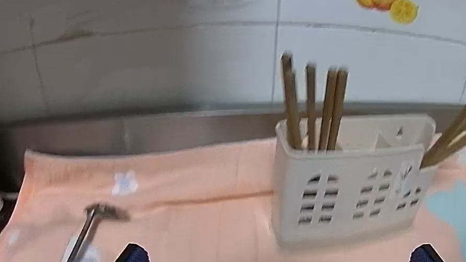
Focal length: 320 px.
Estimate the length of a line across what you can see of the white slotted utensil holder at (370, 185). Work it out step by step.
Physical span: about 13.9 cm
Edges: (350, 117), (357, 236)
Span in pixels = sqrt((357 - 350)^2 + (236 - 117)^2) = 119 px
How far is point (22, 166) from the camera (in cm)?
37.8
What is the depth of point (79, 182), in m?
0.395
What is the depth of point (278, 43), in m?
0.392
